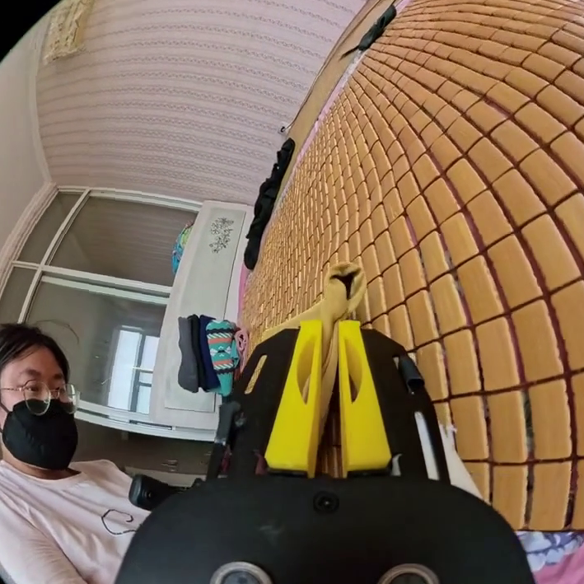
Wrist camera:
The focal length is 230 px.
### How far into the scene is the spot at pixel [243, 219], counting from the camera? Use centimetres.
Around 196.9 cm.

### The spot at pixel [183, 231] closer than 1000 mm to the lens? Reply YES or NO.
NO.

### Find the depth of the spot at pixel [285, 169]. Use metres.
Around 1.033 m.

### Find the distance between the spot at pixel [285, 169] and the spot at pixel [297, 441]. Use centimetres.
Around 115.9 cm.

